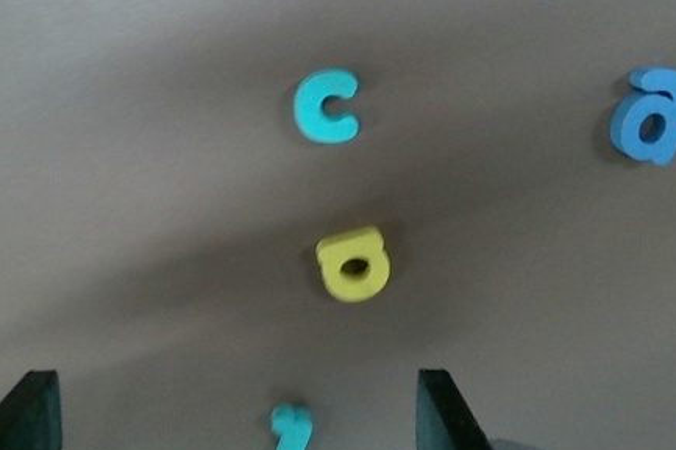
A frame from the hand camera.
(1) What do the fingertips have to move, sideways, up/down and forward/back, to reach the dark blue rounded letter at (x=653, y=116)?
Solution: 5.7 inches to the right, 2.8 inches up and 2.3 inches forward
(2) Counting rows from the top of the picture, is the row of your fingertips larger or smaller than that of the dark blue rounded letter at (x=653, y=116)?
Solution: larger
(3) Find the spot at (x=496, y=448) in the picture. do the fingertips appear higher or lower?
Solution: higher
